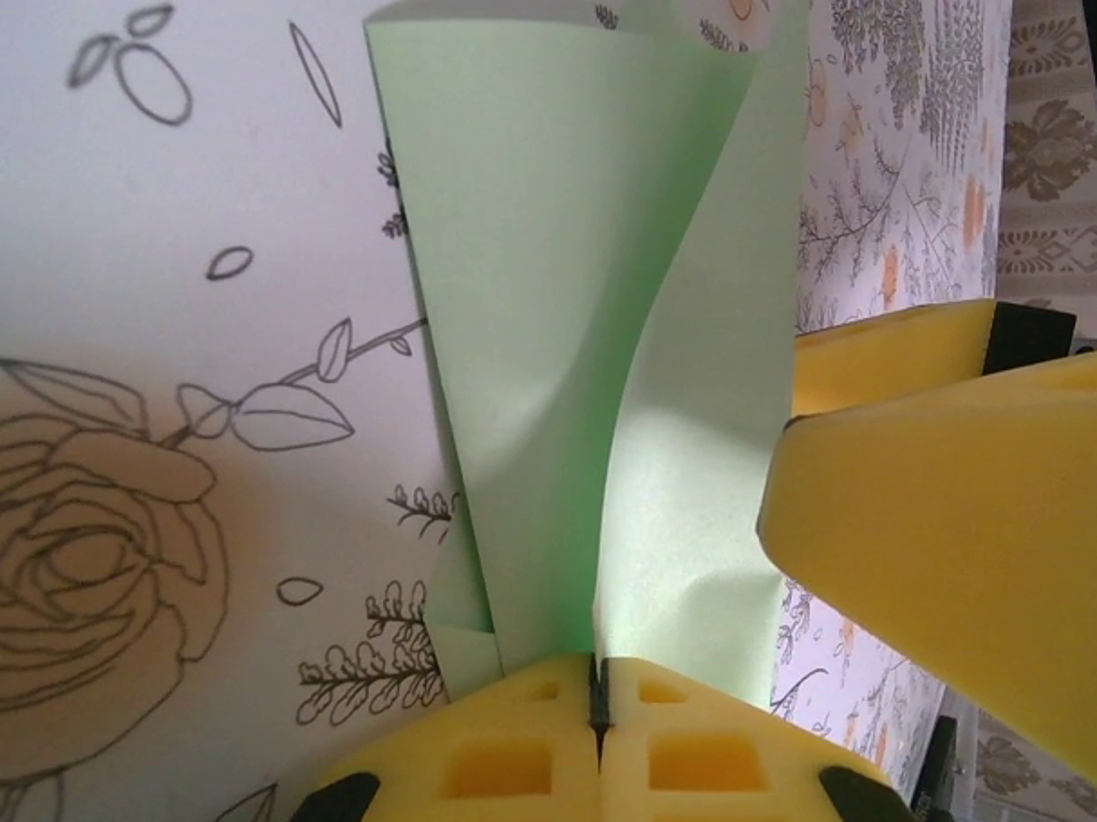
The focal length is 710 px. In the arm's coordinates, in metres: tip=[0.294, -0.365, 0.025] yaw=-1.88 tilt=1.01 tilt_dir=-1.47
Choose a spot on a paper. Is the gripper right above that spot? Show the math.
Paper: at (548, 224)
Spot straight below the gripper: (545, 676)
Offset right in the picture: about -0.005 m
Offset up in the picture: about 0.060 m
Picture right, in the arm's axes = (cos(yaw), sin(yaw)) = (cos(-1.88), sin(-1.88)) = (-0.304, -0.953)
Picture up, in the arm's axes = (-sin(yaw), cos(yaw)) = (0.953, -0.304)
Move = offset right * picture right + offset up * picture up = -0.005 * (-0.304, -0.953) + 0.060 * (0.953, -0.304) = (0.059, -0.013) m
Target = tip + move = (0.294, -0.365) + (0.059, -0.013) = (0.353, -0.378) m
Distance to move = sqrt(0.059^2 + (-0.013)^2) = 0.060 m
Lined up (within 0.02 m)? 0.060 >= 0.02, so no
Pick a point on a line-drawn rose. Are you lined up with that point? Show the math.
Line-drawn rose: at (114, 568)
Spot straight below the gripper: (545, 676)
Offset right in the picture: about -0.052 m
Offset up in the picture: about 0.029 m
Picture right, in the arm's axes = (cos(yaw), sin(yaw)) = (cos(-1.88), sin(-1.88)) = (-0.304, -0.953)
Picture up, in the arm's axes = (-sin(yaw), cos(yaw)) = (0.953, -0.304)
Move = offset right * picture right + offset up * picture up = -0.052 * (-0.304, -0.953) + 0.029 * (0.953, -0.304) = (0.043, 0.041) m
Target = tip + move = (0.294, -0.365) + (0.043, 0.041) = (0.337, -0.324) m
Distance to move = sqrt(0.043^2 + 0.041^2) = 0.059 m
Lined up (within 0.02 m)? 0.059 >= 0.02, so no
